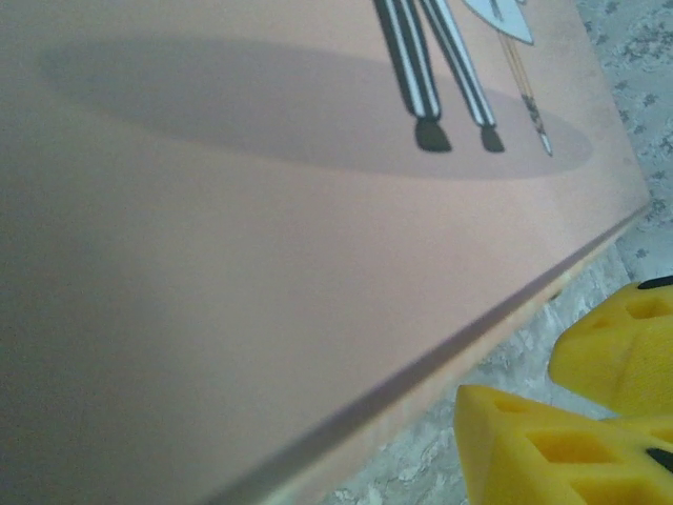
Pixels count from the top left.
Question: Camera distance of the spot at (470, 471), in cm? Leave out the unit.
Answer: 8.2

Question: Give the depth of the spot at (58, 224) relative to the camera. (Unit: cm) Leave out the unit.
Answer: 4.5

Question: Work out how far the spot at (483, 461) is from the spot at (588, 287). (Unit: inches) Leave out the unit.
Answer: 13.4

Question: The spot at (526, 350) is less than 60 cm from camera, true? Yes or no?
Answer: yes

